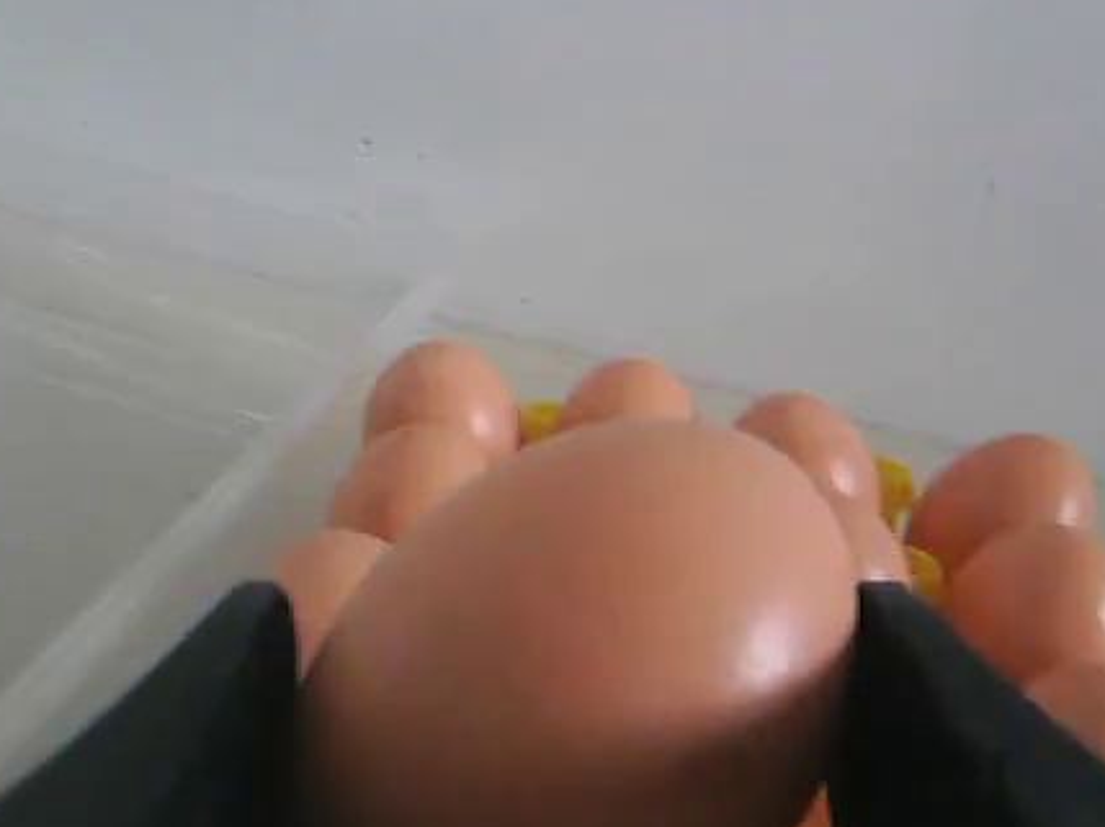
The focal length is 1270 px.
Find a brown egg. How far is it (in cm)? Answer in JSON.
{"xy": [573, 696], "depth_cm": 9.3}
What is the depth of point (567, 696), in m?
0.093
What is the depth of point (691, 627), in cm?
9.6
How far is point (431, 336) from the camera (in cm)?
50.3
